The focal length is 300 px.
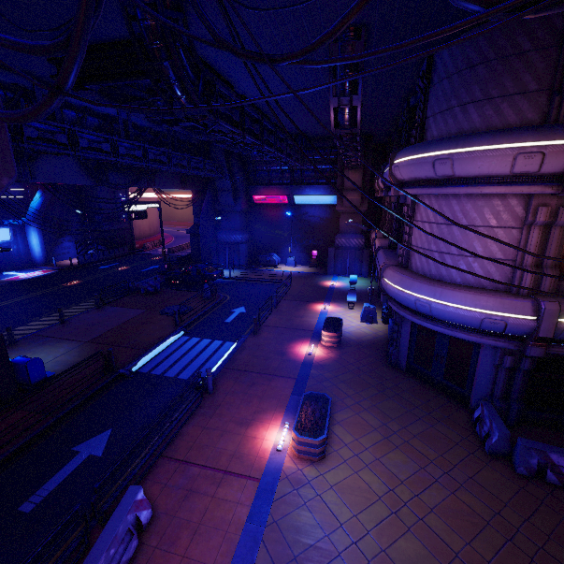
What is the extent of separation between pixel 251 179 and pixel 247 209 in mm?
3239

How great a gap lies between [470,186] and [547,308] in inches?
160

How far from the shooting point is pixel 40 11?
8542 mm

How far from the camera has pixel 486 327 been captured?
9.36 metres

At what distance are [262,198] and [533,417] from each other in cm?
2900

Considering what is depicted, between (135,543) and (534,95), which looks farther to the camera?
(534,95)

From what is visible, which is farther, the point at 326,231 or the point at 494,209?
the point at 326,231

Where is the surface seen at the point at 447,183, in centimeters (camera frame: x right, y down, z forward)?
(534, -317, 967)

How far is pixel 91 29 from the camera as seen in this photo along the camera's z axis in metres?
4.46

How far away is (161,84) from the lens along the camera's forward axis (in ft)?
34.9

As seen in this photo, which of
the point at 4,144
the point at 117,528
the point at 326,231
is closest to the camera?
the point at 117,528

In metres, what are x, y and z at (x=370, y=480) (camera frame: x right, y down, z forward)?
(2.47, 5.52, 8.35)

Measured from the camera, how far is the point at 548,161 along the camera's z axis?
772 centimetres

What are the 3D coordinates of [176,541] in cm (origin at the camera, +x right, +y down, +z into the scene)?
(-242, 593, 686)

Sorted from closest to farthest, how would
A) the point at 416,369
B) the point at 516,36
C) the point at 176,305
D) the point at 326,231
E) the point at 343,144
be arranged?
the point at 343,144, the point at 516,36, the point at 416,369, the point at 176,305, the point at 326,231

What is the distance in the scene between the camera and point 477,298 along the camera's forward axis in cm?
932

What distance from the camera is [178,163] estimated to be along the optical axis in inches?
883

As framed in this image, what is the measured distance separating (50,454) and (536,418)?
16.1 metres

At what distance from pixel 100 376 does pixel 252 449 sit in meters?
8.06

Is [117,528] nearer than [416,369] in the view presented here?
Yes

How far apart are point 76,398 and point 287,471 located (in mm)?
8795

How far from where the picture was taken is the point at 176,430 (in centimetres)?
998

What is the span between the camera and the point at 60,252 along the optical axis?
3669 cm
